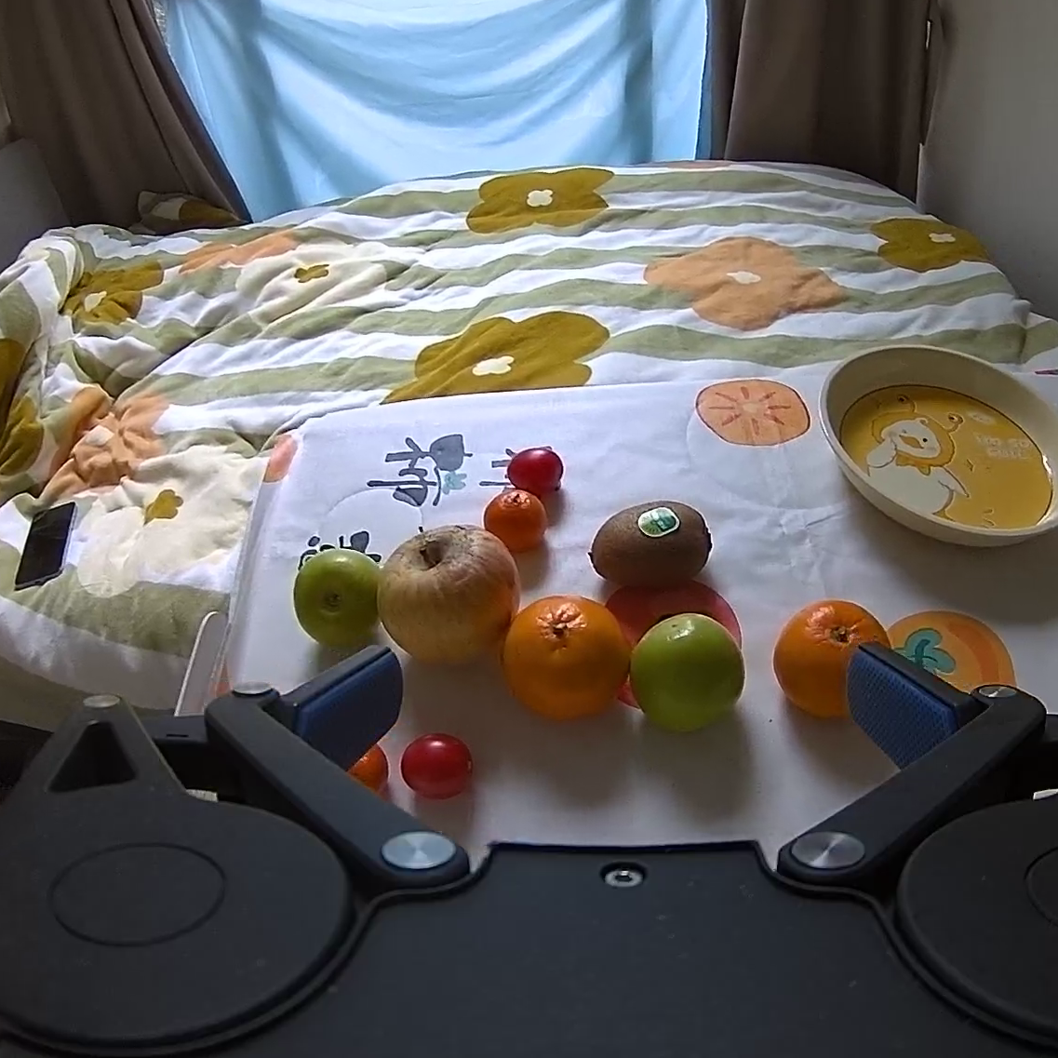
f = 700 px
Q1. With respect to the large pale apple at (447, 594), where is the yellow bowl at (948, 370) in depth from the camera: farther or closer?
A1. farther

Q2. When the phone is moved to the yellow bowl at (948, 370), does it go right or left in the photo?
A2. right

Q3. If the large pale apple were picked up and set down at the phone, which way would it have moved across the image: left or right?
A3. left

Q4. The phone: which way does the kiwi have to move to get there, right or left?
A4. left

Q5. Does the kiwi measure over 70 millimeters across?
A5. no

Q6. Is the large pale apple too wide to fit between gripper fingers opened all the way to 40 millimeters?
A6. yes

